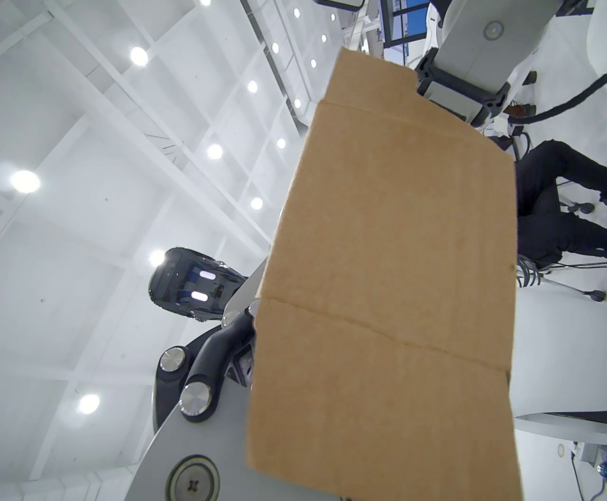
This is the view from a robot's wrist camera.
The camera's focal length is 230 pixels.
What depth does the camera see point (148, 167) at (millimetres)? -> 4038mm
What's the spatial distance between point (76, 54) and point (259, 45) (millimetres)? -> 3970mm
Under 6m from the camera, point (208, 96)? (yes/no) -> yes
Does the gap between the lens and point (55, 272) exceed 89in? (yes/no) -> yes
